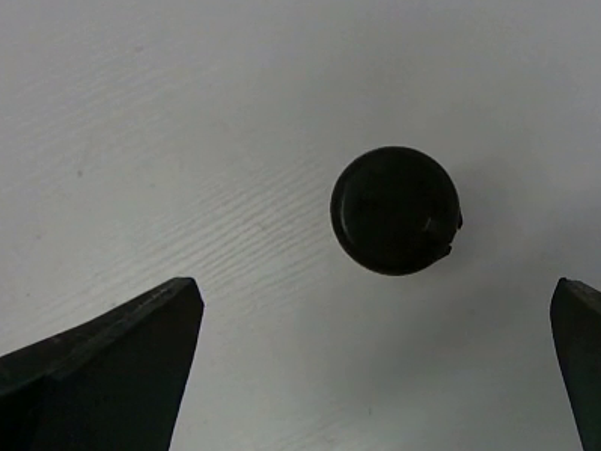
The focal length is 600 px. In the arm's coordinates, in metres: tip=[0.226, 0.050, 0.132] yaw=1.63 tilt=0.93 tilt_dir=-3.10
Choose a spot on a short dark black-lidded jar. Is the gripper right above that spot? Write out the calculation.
Short dark black-lidded jar: pixel (396, 213)
Going straight down, the gripper lands at: (370, 275)
Offset right in the picture ~ 0.008 m
Offset up in the picture ~ 0.022 m
Picture right, in the arm's axes = (cos(yaw), sin(yaw)) = (cos(1.63), sin(1.63)) = (-0.059, 0.998)
Picture up, in the arm's axes = (-sin(yaw), cos(yaw)) = (-0.998, -0.059)
Move = offset right * picture right + offset up * picture up = 0.008 * (-0.059, 0.998) + 0.022 * (-0.998, -0.059) = (-0.022, 0.007) m
New position = tip + move = (0.226, 0.050) + (-0.022, 0.007) = (0.204, 0.057) m
Distance to move = sqrt((-0.022)**2 + 0.007**2) = 0.023 m
Lined up (within 0.02 m)? 0.023 >= 0.02, so no
